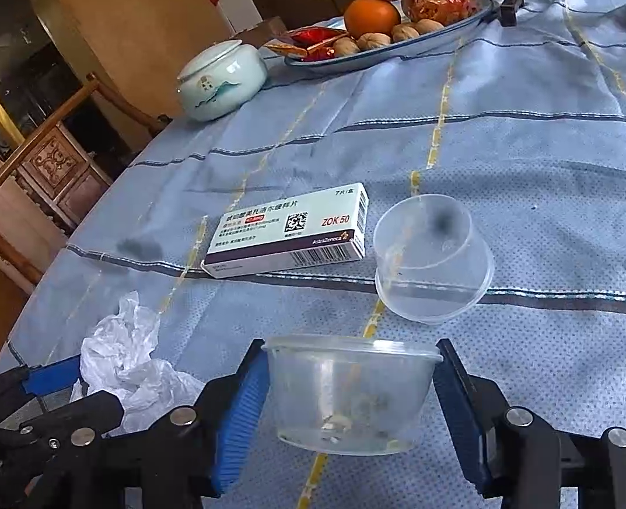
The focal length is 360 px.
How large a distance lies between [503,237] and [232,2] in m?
2.704

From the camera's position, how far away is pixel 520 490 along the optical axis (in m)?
0.048

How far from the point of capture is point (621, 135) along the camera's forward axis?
0.159 meters

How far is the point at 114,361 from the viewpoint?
0.195 metres

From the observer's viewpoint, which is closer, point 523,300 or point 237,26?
point 523,300

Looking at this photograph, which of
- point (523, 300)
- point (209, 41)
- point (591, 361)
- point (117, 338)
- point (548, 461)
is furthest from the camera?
point (209, 41)

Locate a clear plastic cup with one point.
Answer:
(352, 391)

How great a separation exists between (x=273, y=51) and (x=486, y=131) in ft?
1.138

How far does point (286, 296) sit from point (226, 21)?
8.996 ft

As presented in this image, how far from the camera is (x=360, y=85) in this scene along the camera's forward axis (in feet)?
1.116

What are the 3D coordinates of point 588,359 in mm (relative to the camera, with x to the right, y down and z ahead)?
(104, 41, 103)

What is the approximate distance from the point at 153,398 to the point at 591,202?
0.255 meters

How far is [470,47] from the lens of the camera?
30.8 centimetres

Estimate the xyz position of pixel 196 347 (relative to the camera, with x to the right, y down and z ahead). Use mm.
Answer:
(-69, 54, 200)

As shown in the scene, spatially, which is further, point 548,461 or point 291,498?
point 291,498

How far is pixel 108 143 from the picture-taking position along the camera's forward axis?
114.15 inches

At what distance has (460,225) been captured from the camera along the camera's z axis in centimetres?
17.4

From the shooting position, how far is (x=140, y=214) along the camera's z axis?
37.5cm

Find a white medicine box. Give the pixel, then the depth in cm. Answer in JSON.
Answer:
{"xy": [293, 230], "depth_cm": 20.4}
